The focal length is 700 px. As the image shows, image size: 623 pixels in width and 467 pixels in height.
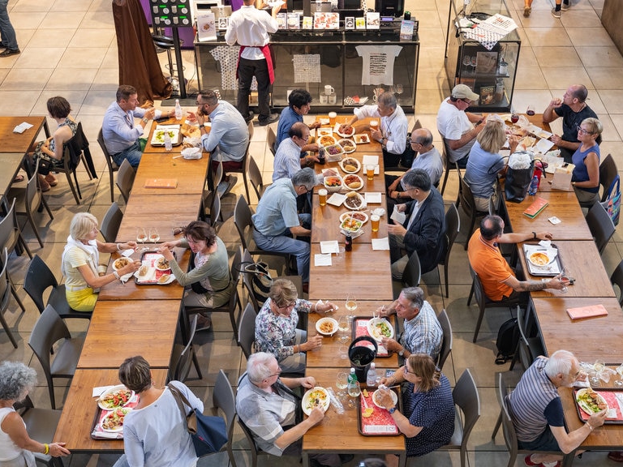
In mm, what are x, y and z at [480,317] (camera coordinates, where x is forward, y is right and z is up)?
(7297, 1759, -873)

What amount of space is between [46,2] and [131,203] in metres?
8.25

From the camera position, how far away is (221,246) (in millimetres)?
7011

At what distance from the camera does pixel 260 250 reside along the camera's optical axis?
7858 mm

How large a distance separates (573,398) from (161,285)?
387cm

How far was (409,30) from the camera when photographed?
10.4 meters

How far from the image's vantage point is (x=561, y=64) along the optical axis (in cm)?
1199

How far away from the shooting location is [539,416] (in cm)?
566

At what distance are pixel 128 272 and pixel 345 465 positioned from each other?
2.77 meters

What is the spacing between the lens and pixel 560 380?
562 cm

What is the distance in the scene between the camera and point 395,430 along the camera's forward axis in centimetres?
555

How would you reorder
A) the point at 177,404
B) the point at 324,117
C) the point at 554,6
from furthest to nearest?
the point at 554,6 > the point at 324,117 > the point at 177,404

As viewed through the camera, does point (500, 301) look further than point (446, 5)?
No

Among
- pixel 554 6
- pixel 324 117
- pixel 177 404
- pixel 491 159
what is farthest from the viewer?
pixel 554 6

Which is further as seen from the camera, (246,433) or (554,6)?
(554,6)

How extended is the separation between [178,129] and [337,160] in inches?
84.2

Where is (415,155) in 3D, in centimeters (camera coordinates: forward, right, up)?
(900, 134, 100)

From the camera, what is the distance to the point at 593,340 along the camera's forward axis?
6.26 m

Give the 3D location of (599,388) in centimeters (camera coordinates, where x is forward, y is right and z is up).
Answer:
(587, 242, -130)

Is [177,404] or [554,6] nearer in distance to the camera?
[177,404]

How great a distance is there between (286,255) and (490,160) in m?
2.54

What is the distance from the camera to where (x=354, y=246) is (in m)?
7.22

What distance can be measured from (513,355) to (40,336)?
4574 millimetres
